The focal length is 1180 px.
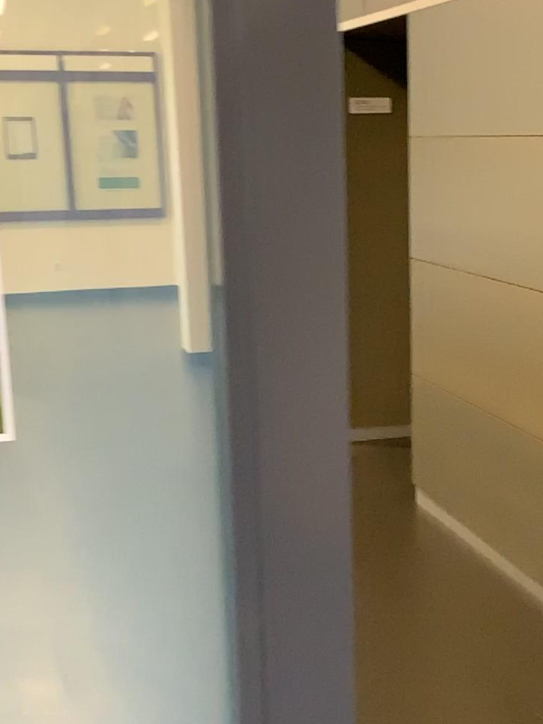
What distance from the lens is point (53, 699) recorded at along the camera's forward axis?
11.6 feet

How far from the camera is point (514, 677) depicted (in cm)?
347

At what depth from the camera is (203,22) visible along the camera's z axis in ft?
2.69

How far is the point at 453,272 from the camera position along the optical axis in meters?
4.73

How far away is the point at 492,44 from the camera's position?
163 inches

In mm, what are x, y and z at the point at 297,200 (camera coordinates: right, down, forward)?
(19, -113, 826)

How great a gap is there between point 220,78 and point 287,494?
0.99 ft

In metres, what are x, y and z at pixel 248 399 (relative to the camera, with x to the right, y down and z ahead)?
(-0.02, 0.03, 0.86)

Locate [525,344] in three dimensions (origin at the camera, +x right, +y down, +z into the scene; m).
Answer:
(0.86, -0.06, 3.97)

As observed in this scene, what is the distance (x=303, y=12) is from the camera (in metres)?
0.80

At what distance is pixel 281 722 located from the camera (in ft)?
3.01

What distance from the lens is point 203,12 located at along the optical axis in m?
0.82

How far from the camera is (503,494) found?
4.25m
